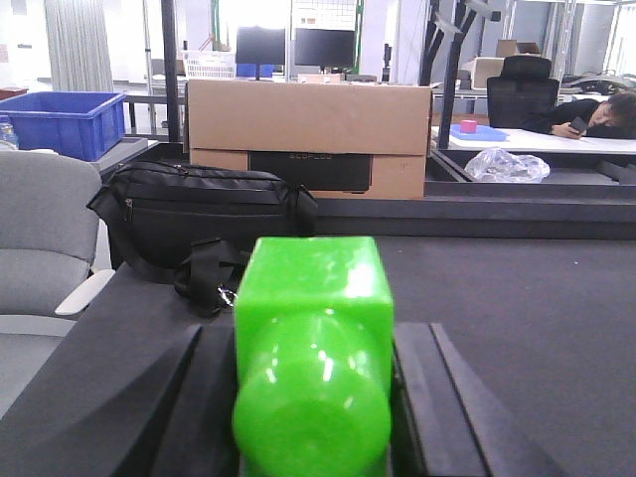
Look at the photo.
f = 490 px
Query: Where in the image do you see the glossy green block, and how far from the camera (in cm)? Answer 'can't see it' if you can't see it.
Result: (312, 288), 9.0 cm
Query: More than 400 cm between the camera and the point at (456, 139)? True or false?
Result: False.
Query: What's the camera depth reading for the blue bin (cm)? Number only. Answer 'can't see it' if you can't see it.
Result: 139.8
Query: What's the length of the vector from the grey chair at (39, 229) to the point at (152, 269) (cm)? Number only. Answer 'can't see it' if you can't see it.
Result: 55.2
